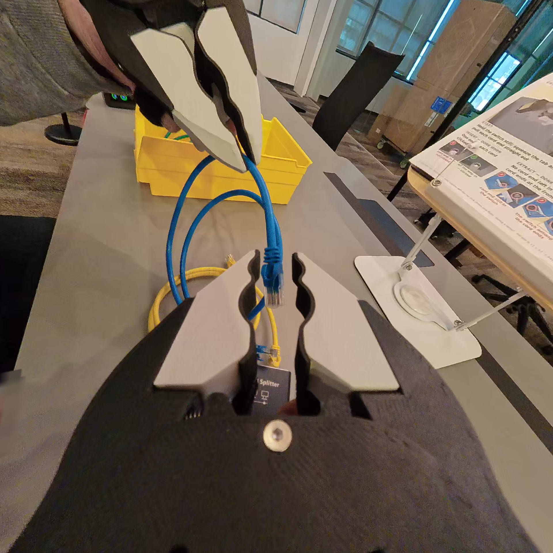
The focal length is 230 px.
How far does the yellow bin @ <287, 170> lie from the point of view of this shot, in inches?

Around 17.1 in.

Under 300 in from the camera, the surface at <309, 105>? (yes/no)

Yes

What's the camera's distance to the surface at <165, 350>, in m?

The camera is 0.072 m from the surface at <165, 350>.

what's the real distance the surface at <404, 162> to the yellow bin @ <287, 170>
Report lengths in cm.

approx 382.9 cm

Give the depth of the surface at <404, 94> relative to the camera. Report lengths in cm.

It's roughly 348.8 cm from the lens.

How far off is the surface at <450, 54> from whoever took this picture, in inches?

Close to 108.4 in.

